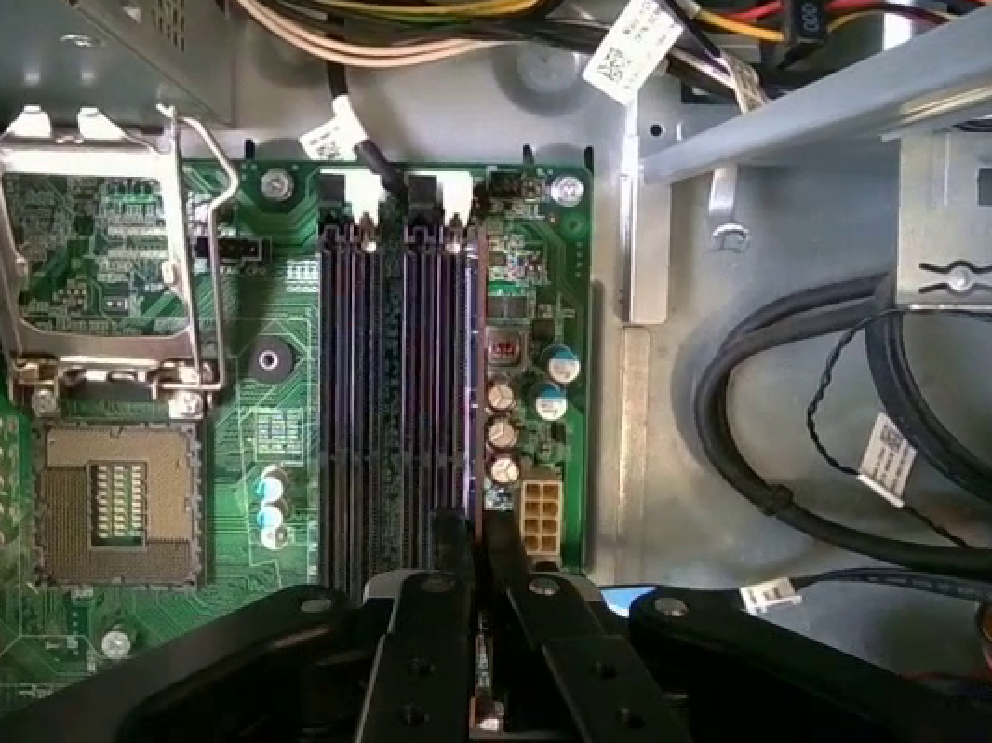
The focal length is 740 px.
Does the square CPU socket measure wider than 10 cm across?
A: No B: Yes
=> A
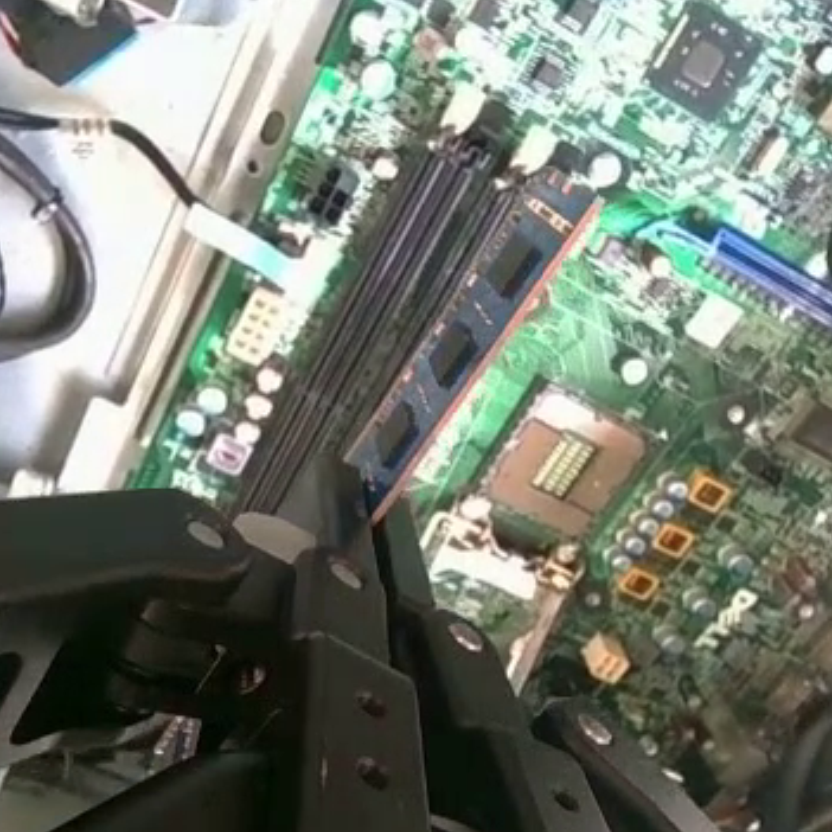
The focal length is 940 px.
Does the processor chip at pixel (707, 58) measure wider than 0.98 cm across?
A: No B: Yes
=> B
